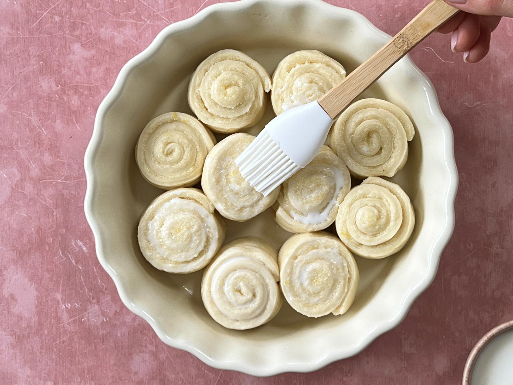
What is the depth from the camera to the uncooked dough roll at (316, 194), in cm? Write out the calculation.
Edges: (280, 226), (345, 165)
Actual size parallel to the image plane ≈ 6.6 cm
Size in the image = sqrt((345 - 280)^2 + (226 - 165)^2) = 89 px
Focal length ≈ 730 px
Distance from the camera = focal length * actual size / size in the image = 730 * 6.6 / 89 = 54.1 cm
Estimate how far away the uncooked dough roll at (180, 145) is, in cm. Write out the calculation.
Edges: (136, 143), (215, 143)
Actual size parallel to the image plane ≈ 5.9 cm
Size in the image = 215 - 136 = 79 px
Distance from the camera = focal length * actual size / size in the image = 730 * 5.9 / 79 = 54.5 cm
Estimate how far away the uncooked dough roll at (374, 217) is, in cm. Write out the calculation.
Edges: (374, 177), (374, 258)
Actual size parallel to the image plane ≈ 6.0 cm
Size in the image = 258 - 177 = 81 px
Distance from the camera = focal length * actual size / size in the image = 730 * 6.0 / 81 = 54.1 cm
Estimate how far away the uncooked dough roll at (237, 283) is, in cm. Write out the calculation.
Edges: (241, 237), (241, 329)
Actual size parallel to the image plane ≈ 6.8 cm
Size in the image = 329 - 237 = 92 px
Distance from the camera = focal length * actual size / size in the image = 730 * 6.8 / 92 = 54.0 cm
